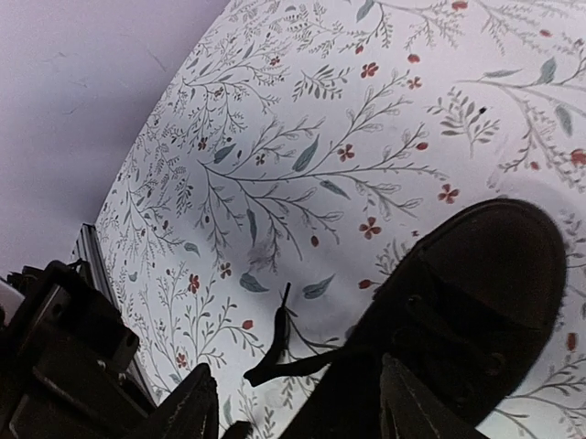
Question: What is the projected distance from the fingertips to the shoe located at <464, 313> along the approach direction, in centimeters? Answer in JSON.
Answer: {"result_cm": 2.2}

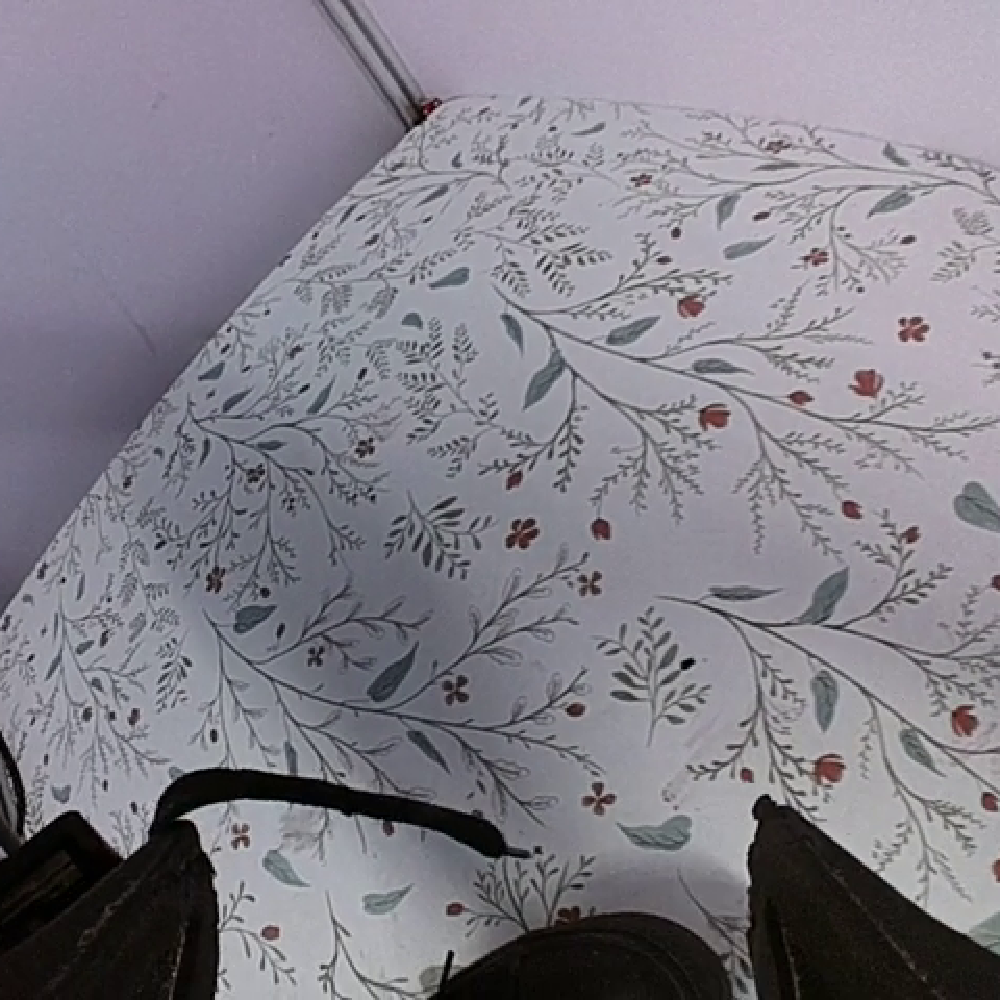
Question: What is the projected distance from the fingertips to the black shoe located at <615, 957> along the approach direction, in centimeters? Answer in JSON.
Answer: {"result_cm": 4.5}

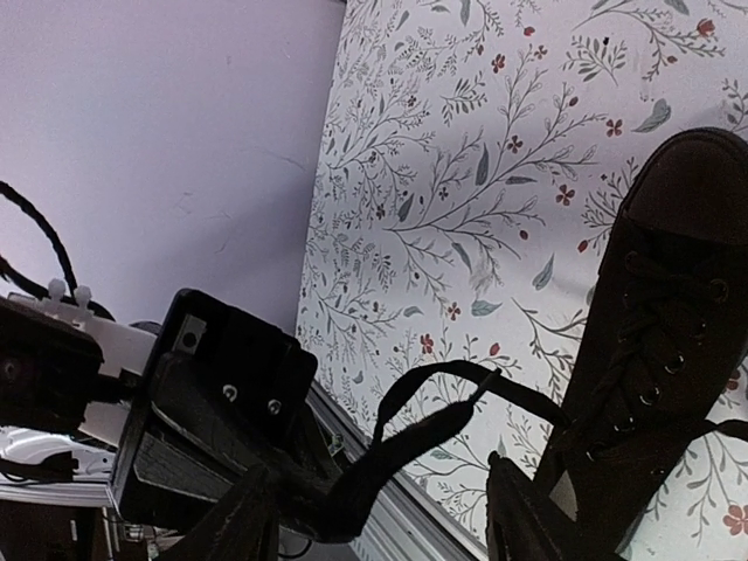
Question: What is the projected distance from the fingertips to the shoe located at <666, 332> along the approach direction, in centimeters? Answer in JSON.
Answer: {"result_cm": 4.4}

